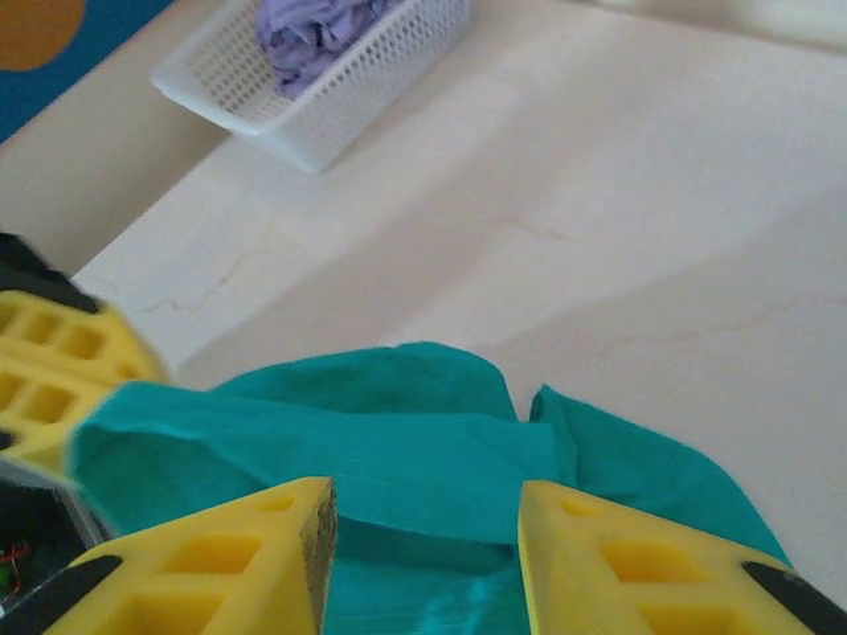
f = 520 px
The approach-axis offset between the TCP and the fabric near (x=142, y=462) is 3.4 centimetres.
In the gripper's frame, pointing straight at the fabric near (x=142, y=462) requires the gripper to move down.
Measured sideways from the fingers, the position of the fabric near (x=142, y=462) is 7.5 centimetres left.
